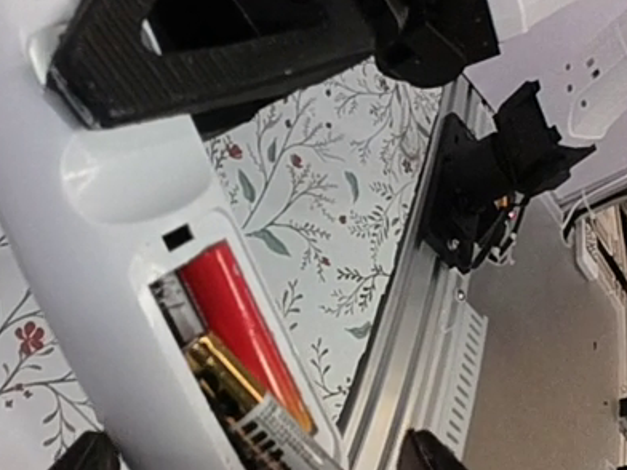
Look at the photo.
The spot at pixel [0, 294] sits 228 millimeters from the camera.
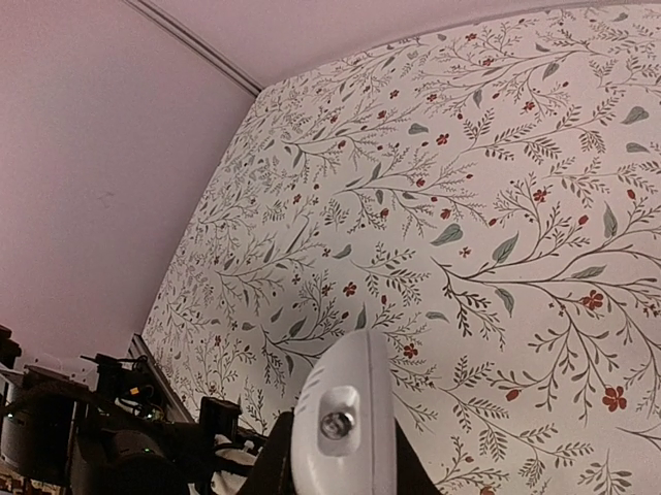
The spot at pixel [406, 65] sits 485 millimeters from the camera.
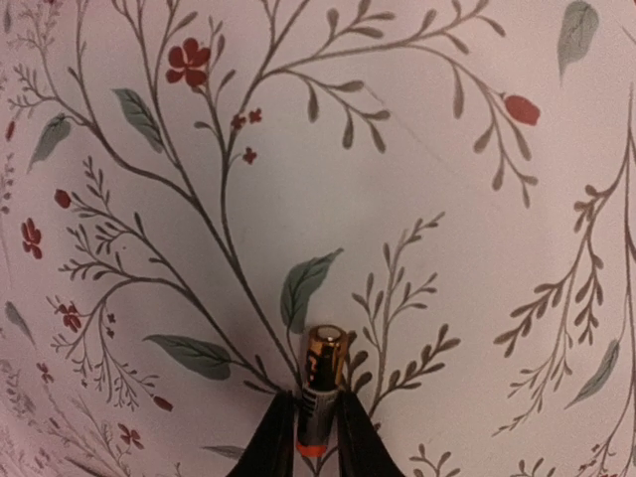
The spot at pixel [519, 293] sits 80 millimeters from the camera.
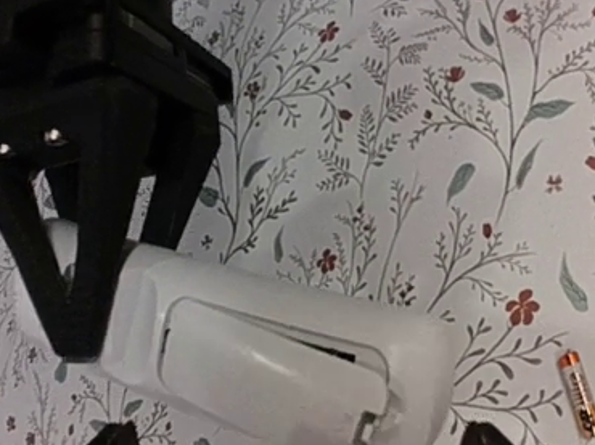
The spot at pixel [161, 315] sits 144 millimeters from the camera.
